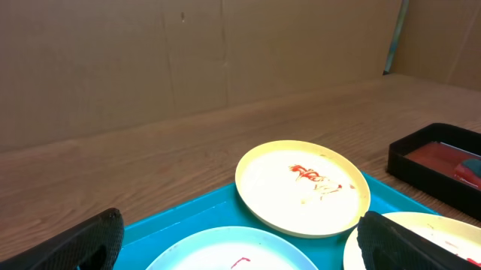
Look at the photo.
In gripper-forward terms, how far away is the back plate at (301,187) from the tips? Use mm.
Roughly 221mm.
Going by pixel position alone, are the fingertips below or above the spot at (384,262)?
Above.
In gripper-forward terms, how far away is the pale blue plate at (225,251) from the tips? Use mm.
Roughly 116mm.
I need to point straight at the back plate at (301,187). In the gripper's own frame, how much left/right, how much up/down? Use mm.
88mm to the right, 155mm down.
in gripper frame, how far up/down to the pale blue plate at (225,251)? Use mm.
163mm down.
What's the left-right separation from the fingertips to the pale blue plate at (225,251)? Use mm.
19mm to the left.
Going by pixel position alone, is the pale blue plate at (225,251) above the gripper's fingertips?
No.
